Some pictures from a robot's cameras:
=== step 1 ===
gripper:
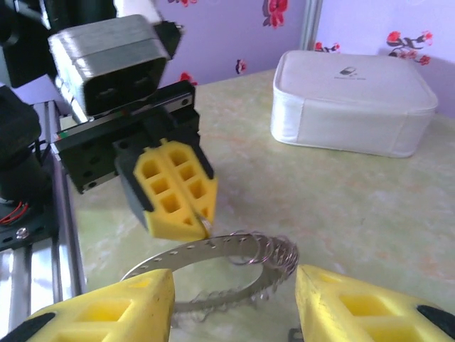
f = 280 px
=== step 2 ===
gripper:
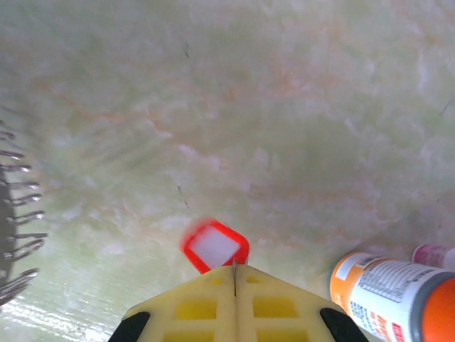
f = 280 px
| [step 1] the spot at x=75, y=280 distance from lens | 12 in |
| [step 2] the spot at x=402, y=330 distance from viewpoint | 6 in |
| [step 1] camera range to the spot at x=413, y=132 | 17 in |
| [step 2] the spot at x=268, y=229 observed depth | 9 in |
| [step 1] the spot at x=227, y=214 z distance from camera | 15 in |
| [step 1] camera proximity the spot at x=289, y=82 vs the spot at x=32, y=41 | the spot at x=32, y=41 |
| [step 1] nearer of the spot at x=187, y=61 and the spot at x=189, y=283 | the spot at x=189, y=283 |
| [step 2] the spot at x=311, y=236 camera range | 9 in |
